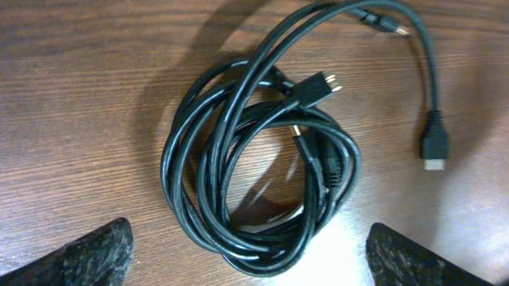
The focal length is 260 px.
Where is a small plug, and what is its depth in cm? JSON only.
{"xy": [433, 148], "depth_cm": 22.2}
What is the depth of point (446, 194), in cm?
25.8
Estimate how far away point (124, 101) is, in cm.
14.4
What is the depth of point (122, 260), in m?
0.09
